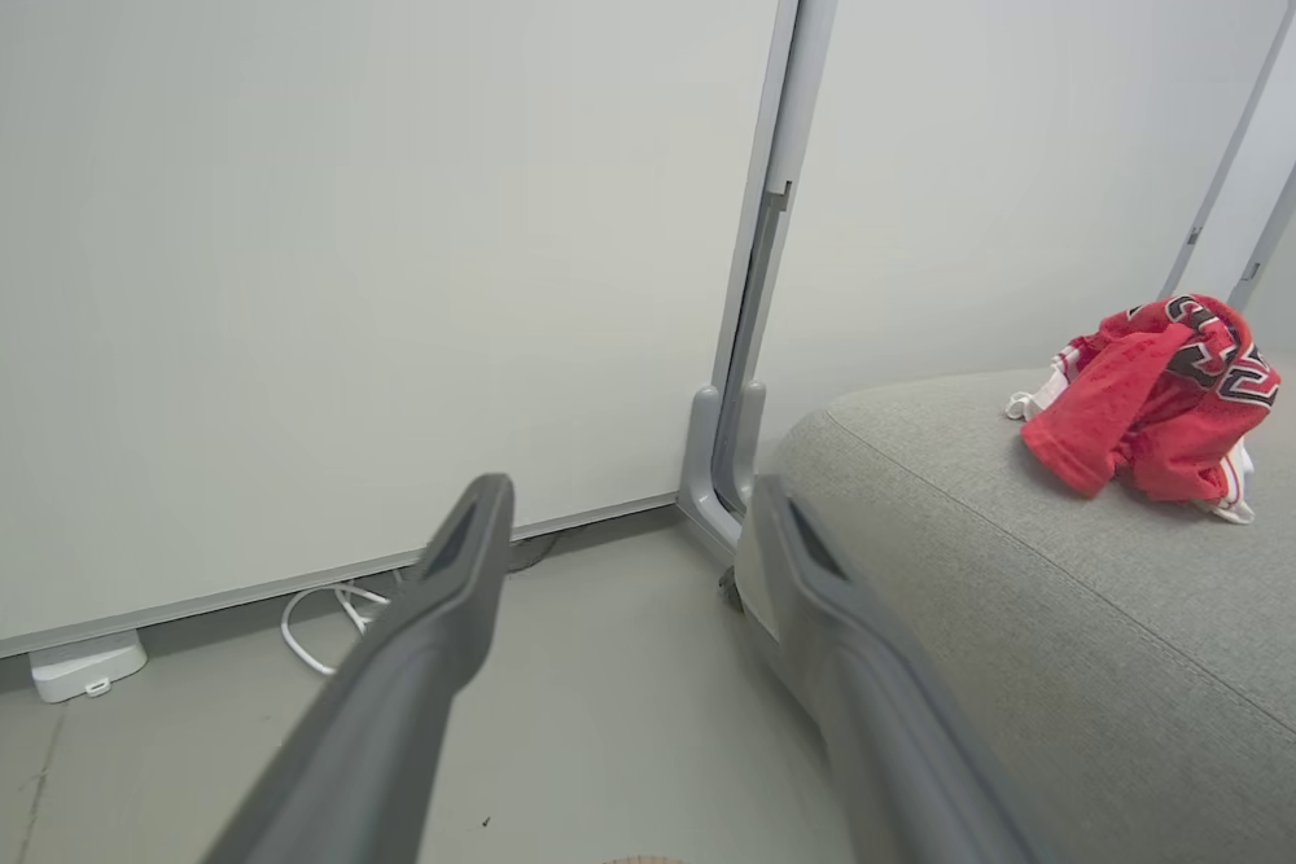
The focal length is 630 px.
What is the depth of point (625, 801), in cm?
57.3
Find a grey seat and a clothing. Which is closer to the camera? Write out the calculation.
Grey seat: at (1216, 682), depth ≈ 31.9 cm
Clothing: at (1152, 399), depth ≈ 42.7 cm
Comparison: 31.9 < 42.7
Closer to the camera: grey seat
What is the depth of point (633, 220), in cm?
67.0
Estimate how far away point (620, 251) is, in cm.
68.0
